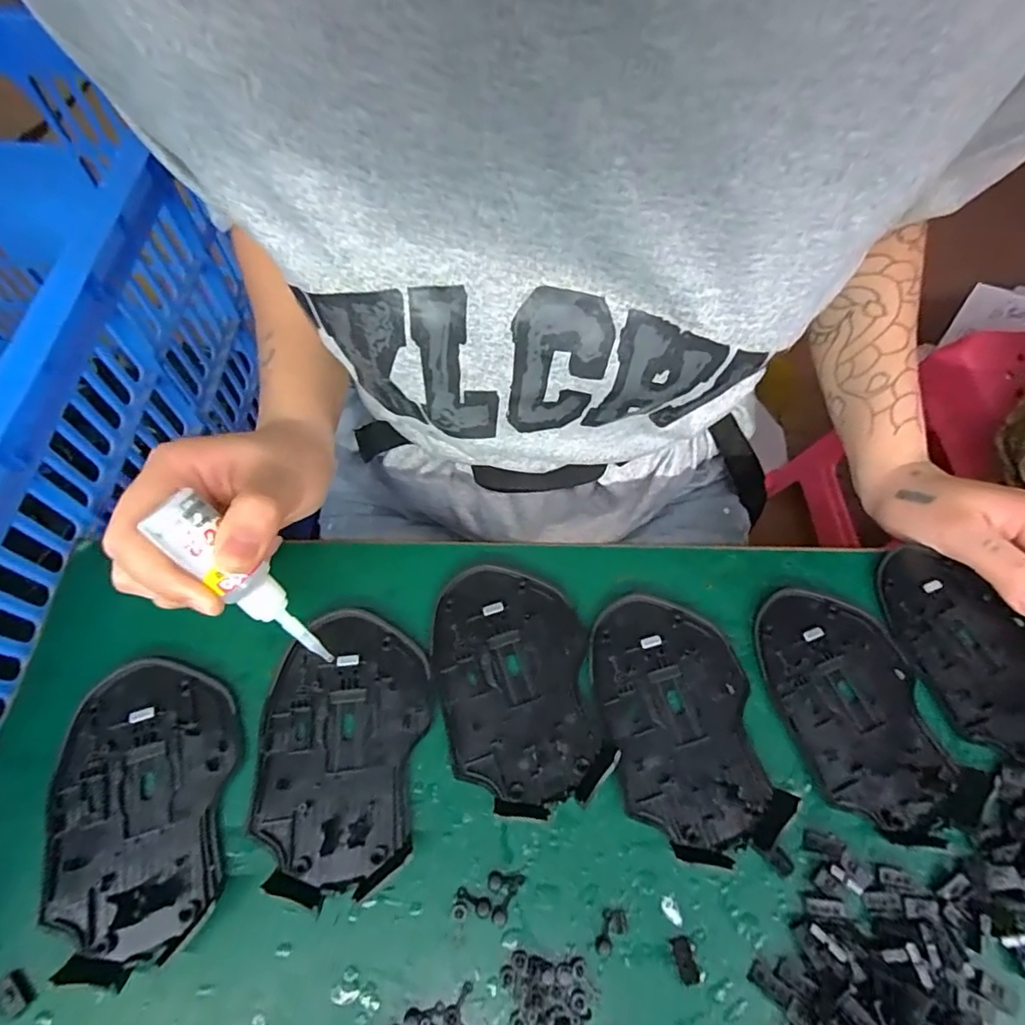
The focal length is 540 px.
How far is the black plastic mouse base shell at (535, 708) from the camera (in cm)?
25.4
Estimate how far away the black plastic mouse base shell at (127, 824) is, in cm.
22.3
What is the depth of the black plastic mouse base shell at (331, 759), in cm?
23.8
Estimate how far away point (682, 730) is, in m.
0.24
